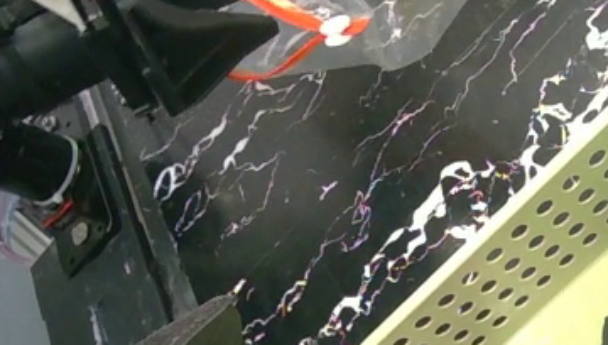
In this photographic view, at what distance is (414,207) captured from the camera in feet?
1.414

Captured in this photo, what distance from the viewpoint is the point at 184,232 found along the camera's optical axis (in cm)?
57.1

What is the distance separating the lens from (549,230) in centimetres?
30.6

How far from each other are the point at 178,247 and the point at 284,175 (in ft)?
0.365

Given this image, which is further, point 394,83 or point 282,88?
point 282,88

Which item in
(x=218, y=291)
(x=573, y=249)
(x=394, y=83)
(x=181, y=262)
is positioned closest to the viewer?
(x=573, y=249)

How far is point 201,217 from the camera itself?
56.4cm

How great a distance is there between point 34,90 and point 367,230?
0.198 metres

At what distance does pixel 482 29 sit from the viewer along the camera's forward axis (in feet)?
1.439

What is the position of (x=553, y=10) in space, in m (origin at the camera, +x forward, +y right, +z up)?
(0.408, 0.143, 0.093)

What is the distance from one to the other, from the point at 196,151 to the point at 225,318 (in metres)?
0.464

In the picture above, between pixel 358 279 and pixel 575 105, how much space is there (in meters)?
0.163

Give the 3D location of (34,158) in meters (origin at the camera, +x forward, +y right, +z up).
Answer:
(0.655, -0.219, 0.011)

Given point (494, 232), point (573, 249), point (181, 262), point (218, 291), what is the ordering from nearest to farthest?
point (494, 232), point (573, 249), point (218, 291), point (181, 262)

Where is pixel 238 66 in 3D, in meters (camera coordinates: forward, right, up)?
(0.489, -0.039, 0.067)

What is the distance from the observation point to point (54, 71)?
0.415 metres

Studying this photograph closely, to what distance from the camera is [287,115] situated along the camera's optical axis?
53.4 cm

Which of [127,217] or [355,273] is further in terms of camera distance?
[127,217]

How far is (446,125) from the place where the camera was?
0.433 m

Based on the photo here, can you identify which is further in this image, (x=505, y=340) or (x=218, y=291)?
(x=218, y=291)

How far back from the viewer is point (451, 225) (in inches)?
16.05

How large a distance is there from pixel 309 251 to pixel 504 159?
0.145m

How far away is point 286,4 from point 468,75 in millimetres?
116
